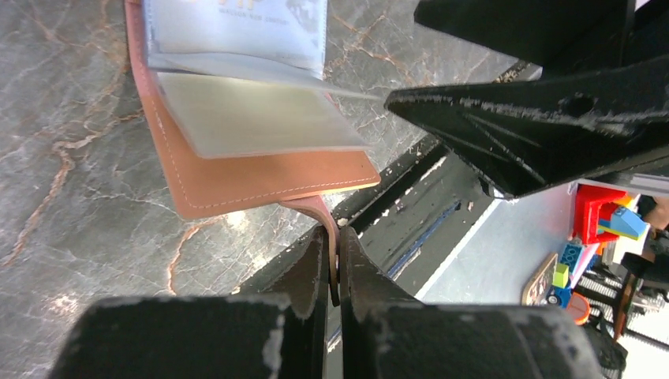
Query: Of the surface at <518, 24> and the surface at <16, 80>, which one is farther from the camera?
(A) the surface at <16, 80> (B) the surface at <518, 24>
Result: B
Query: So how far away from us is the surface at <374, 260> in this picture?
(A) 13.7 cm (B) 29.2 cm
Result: B
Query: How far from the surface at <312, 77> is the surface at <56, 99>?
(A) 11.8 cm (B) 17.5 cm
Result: A
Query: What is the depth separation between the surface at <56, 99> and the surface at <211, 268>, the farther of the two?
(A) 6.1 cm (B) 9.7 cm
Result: A
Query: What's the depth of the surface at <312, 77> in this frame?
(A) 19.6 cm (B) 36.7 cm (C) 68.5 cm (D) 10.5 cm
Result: A
